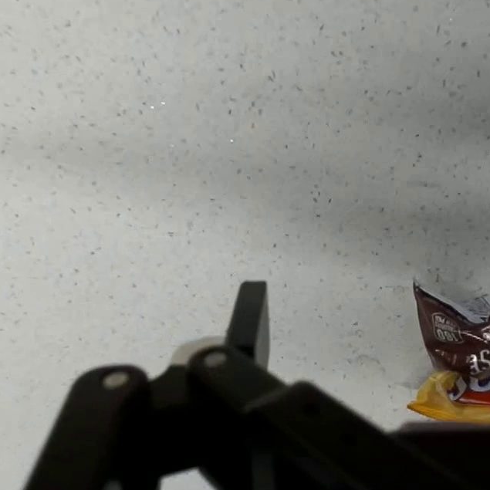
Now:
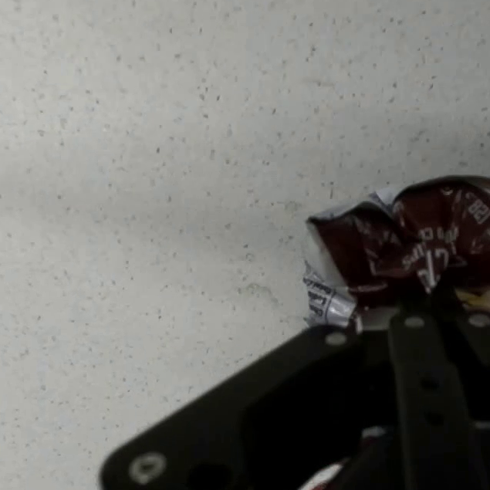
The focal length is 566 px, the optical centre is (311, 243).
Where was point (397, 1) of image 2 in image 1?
[487, 122]
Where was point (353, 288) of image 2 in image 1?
moved
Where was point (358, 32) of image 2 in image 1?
[450, 150]
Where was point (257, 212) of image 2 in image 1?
[357, 305]
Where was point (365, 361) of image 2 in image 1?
on the gripper
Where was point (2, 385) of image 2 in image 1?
hidden
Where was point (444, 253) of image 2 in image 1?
moved
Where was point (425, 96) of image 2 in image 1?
out of view
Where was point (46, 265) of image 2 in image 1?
[169, 350]
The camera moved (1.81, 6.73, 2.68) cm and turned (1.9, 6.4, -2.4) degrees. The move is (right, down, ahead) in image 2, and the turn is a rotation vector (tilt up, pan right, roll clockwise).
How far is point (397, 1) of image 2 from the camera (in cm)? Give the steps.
Match in image 1: (487, 122)
Lens distortion: small
Corrected for the turn = (487, 122) rotated by (-1.9, -6.4, 2.4) degrees = (423, 151)
Shift in y = 151 - 1 = 150 px
Pixels from centre = 151 - 243 = -92 px
Depth = (focal length * move down - pixels from centre * move ahead) / shift = (566 * 6.73 - (-92) * 2.68) / 150 = (3809.18 - (-246.56)) / 150 = 4055.74 / 150 = 27.0 cm
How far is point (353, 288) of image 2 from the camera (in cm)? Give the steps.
Match in image 1: it moved, so can't triangulate
Estimated depth ≈ 14.6 cm
